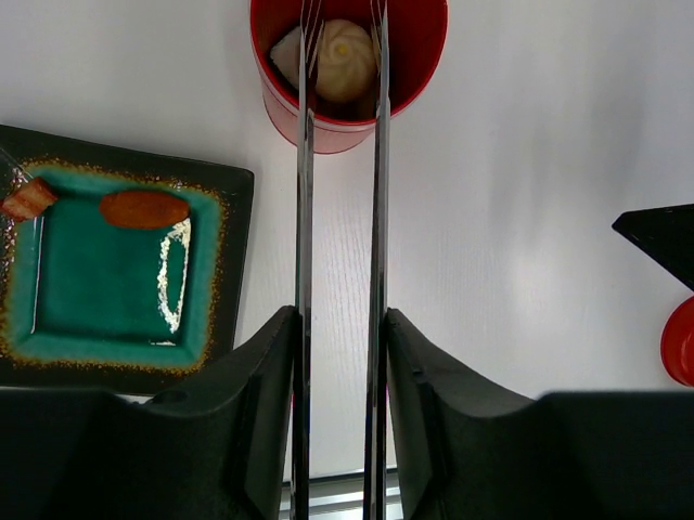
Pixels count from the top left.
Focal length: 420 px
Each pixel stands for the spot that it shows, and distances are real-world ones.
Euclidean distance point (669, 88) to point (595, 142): 3.7 inches
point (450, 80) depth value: 15.0 inches
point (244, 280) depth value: 15.0 inches
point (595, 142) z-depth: 16.2 inches
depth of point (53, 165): 12.8 inches
